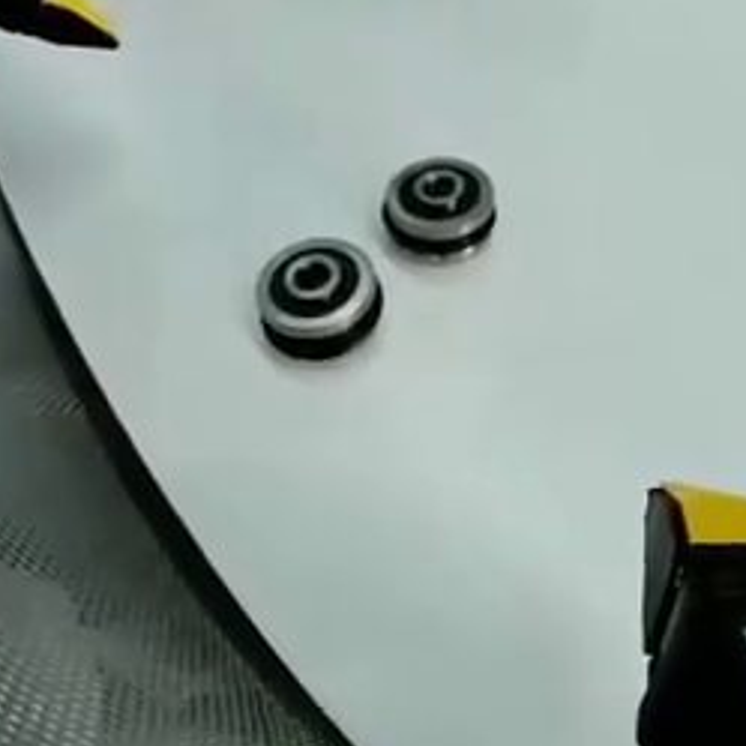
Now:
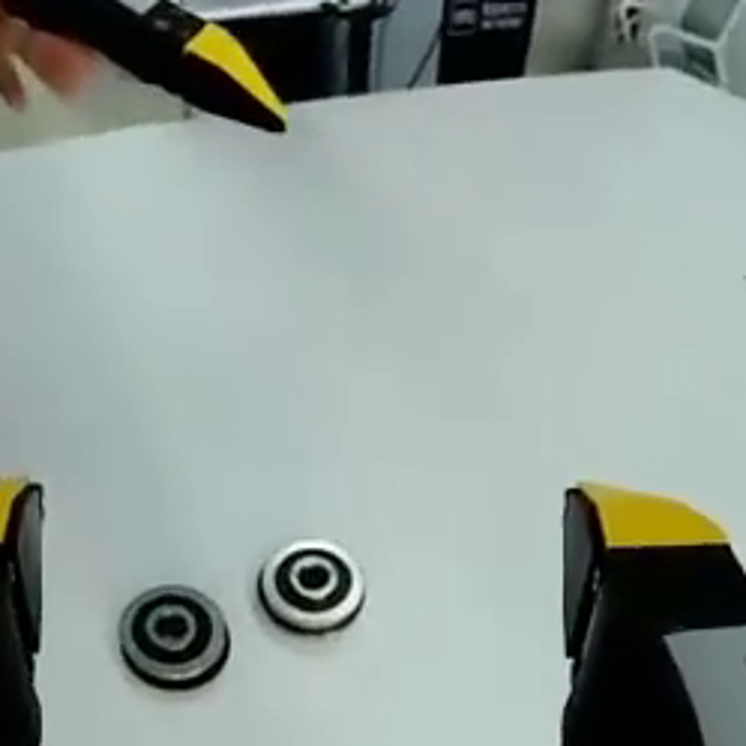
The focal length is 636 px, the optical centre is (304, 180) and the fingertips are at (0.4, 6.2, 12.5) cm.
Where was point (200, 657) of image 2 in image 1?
[347, 306]
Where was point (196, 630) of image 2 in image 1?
[339, 275]
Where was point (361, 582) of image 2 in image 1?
[489, 192]
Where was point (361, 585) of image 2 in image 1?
[490, 195]
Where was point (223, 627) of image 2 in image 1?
[367, 266]
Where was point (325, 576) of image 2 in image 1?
[452, 185]
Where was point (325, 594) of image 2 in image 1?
[454, 200]
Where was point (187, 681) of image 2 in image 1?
[335, 339]
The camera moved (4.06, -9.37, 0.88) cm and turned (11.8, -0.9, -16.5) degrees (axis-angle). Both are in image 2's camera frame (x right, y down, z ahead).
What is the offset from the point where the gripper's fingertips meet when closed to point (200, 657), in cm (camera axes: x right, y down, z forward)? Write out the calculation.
Same point in image 1: (347, 306)
Lens distortion: too large to triangulate
Estimated depth ~ 18.6 cm
Right of the camera ~ -3.9 cm
Down from the camera ~ 17.8 cm
Offset = (right, down, depth) - fingertips = (-3.9, 17.8, 18.6) - (0.4, 6.2, 12.5) = (-4.3, 11.6, 6.1) cm
If I closed now, would that point be between the fingertips? no
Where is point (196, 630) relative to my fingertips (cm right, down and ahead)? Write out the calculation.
Same point in image 1: (339, 275)
Lens distortion: too large to triangulate
Estimated depth ~ 19.5 cm
Right of the camera ~ -4.1 cm
Down from the camera ~ 17.1 cm
Offset = (right, down, depth) - fingertips = (-4.1, 17.1, 19.5) - (0.4, 6.2, 12.5) = (-4.5, 10.9, 7.0) cm
If I closed now, would that point be between the fingertips? no
